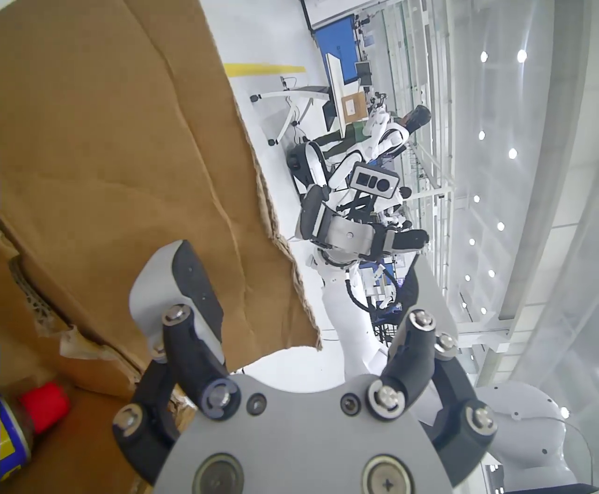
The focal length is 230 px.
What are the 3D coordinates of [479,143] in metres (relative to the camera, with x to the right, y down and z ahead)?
(4.971, -2.984, 6.174)

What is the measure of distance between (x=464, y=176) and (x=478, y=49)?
11.089ft

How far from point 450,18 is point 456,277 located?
7397mm

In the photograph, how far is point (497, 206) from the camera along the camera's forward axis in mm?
6094

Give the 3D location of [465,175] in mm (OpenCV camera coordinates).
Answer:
(4992, -2250, 6840)

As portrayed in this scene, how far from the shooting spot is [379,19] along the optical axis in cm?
546.5

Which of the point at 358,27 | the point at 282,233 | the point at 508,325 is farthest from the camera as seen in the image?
the point at 508,325

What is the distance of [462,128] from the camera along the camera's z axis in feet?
21.11

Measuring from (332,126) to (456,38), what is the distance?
614.9cm

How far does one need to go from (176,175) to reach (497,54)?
8159 millimetres

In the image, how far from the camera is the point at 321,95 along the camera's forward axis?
1.95 m

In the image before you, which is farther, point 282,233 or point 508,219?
point 508,219

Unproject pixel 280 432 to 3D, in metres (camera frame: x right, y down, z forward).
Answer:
(-0.006, 0.044, 0.052)

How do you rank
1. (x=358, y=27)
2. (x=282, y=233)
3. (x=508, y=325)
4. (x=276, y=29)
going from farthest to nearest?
(x=508, y=325) > (x=358, y=27) > (x=276, y=29) > (x=282, y=233)

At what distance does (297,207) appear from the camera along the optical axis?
2669 mm

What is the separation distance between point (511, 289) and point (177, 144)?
8672 millimetres

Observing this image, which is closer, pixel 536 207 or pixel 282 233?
pixel 282 233

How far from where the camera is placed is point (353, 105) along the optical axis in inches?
81.25

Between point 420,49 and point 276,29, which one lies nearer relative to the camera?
point 276,29

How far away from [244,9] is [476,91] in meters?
6.82

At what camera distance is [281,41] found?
3.06 metres

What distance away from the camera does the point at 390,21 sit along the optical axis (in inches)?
214.04

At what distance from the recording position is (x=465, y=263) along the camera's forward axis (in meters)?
7.31
